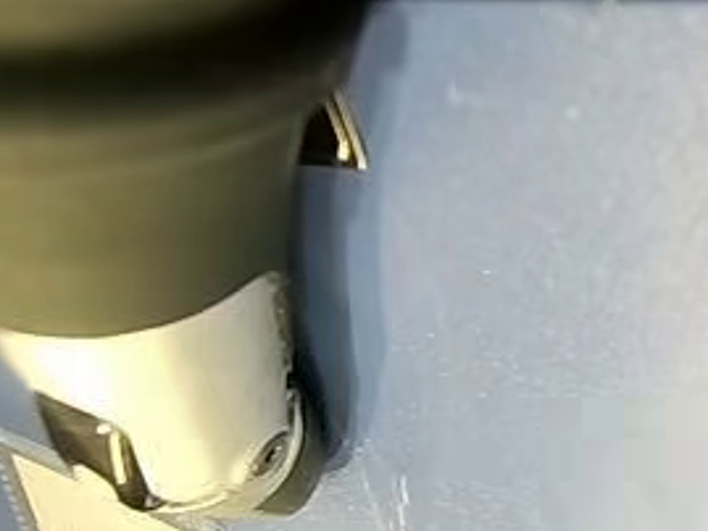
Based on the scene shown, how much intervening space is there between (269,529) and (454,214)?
0.072 meters

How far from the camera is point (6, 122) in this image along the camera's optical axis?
73 mm

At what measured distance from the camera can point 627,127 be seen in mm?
71

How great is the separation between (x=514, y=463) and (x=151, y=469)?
4.2cm

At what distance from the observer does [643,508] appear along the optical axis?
0.089 metres

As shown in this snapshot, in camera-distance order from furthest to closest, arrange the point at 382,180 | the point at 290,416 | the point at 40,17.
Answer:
the point at 290,416 → the point at 382,180 → the point at 40,17

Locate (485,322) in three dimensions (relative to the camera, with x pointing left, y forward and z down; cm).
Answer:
(-1.4, 9.1, 0.6)

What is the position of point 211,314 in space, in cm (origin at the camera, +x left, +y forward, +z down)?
(1.5, 9.1, 0.5)

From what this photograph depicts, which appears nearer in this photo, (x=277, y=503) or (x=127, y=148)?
(x=127, y=148)

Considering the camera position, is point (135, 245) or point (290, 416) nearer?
point (135, 245)

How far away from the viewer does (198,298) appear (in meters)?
0.090

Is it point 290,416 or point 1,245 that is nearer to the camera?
point 1,245

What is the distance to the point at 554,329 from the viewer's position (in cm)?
8.6

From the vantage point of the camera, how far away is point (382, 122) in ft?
0.278

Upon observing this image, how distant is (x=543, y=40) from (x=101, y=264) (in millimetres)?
48

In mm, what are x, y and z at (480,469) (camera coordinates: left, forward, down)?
(-16, 102, 25)

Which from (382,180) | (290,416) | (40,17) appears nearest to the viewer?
(40,17)

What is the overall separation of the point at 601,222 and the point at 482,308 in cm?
1.9

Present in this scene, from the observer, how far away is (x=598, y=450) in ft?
0.293

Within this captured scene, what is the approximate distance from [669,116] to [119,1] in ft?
0.152

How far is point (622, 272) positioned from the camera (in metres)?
0.078

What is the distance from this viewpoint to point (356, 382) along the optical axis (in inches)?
4.27

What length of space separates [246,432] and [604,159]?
5.4 centimetres
